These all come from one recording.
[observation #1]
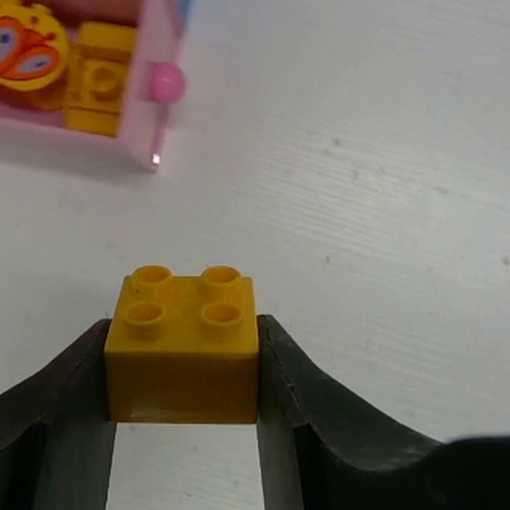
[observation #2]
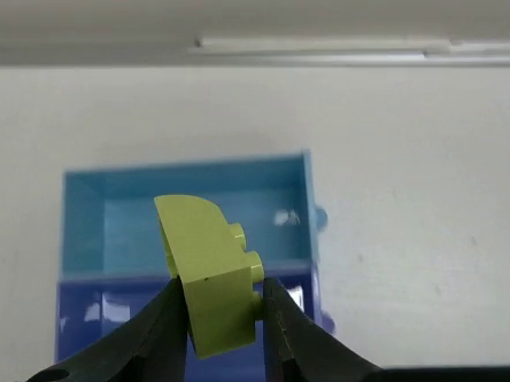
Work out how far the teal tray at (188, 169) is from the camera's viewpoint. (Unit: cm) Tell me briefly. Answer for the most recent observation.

Along the camera's viewing axis, the teal tray at (188, 169) is 32 cm out.

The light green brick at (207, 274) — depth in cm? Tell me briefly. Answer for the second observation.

The camera sees the light green brick at (207, 274) at a depth of 13 cm.

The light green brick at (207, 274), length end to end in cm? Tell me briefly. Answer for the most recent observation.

The maximum extent of the light green brick at (207, 274) is roughly 5 cm.

